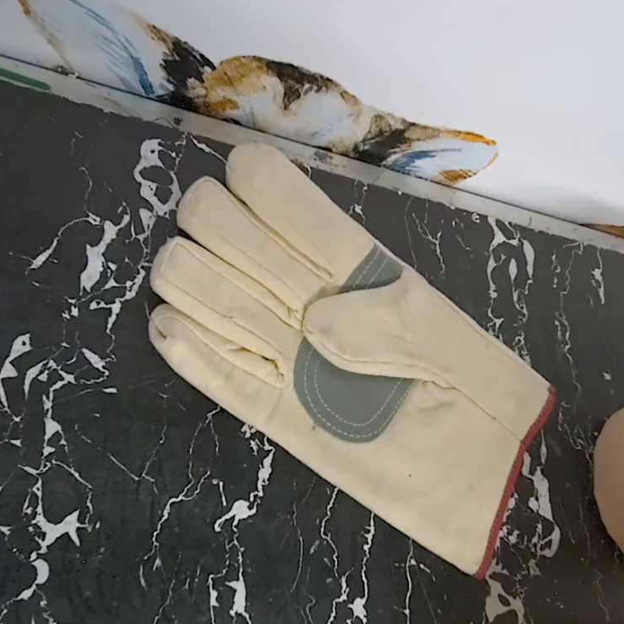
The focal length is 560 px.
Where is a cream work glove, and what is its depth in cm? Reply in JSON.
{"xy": [299, 325], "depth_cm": 31.3}
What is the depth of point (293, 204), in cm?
32.1
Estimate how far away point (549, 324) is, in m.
0.393
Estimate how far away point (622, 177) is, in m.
0.405
